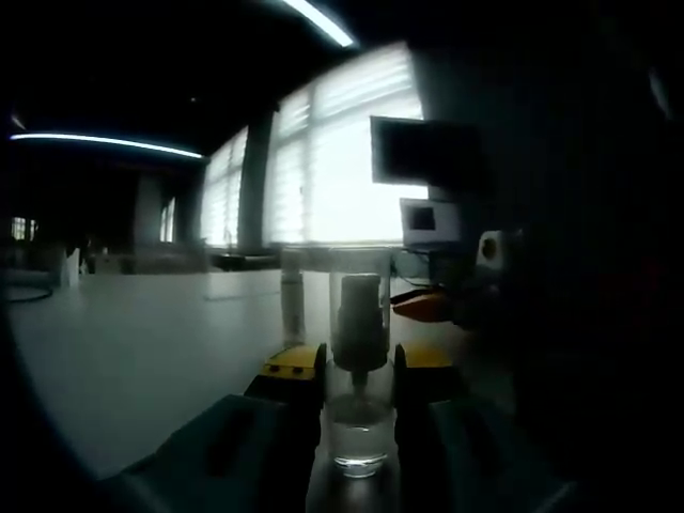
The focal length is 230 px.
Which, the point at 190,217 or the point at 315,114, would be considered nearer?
the point at 315,114

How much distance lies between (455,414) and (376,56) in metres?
2.426

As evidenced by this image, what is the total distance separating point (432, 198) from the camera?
1.140 metres

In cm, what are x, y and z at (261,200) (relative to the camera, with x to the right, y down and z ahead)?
(-99.3, -51.9, 240.5)

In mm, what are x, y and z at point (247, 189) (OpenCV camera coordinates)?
(-1275, -709, 2589)

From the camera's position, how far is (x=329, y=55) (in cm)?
194.6

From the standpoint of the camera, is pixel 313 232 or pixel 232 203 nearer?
pixel 313 232

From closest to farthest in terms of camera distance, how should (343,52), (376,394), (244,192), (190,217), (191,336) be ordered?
(376,394) < (191,336) < (343,52) < (244,192) < (190,217)

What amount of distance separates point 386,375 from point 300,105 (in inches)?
106.76

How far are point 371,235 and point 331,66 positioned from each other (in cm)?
195.1

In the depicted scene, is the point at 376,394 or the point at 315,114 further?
the point at 315,114

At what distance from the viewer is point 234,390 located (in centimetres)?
14.7

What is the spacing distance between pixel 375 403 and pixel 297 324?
0.686 ft

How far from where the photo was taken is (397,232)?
1.509 m

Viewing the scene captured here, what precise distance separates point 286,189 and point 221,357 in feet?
7.090

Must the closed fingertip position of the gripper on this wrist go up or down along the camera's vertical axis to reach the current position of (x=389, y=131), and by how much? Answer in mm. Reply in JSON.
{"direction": "up", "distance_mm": 619}

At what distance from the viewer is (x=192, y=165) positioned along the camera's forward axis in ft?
12.455

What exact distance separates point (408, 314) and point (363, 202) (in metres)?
1.495

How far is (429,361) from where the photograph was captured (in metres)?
0.084

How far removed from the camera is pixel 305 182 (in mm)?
2032

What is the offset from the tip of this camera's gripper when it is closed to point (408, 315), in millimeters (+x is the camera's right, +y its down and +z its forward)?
(65, 23, 101)

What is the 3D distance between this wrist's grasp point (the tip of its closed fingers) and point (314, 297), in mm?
521

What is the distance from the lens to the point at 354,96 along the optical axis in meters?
1.735

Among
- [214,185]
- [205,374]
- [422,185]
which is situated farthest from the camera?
[214,185]

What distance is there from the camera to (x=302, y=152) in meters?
2.080

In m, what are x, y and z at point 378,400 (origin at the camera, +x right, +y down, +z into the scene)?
(0.012, 0.064, 0.077)

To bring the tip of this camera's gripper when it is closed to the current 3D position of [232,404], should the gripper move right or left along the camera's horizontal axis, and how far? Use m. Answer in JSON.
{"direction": "left", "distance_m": 0.036}
